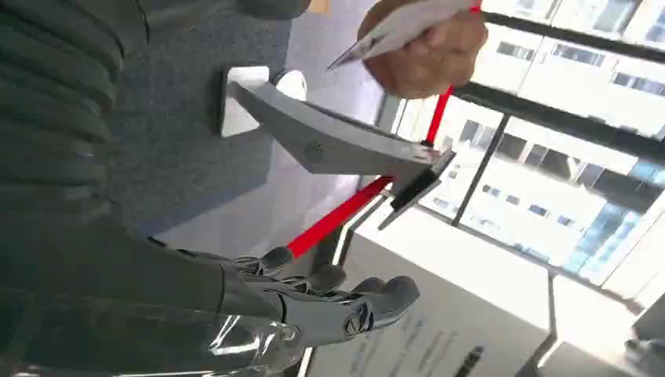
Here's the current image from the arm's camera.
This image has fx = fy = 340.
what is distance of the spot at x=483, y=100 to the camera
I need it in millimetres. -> Around 3375 mm
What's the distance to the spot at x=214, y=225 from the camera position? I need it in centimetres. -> Around 201.8 cm
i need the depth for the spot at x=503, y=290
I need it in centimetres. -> Around 316.1 cm
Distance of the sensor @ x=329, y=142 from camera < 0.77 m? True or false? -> False
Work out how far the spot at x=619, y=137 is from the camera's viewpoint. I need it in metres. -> Around 2.856 m
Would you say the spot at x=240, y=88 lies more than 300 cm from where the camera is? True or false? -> False
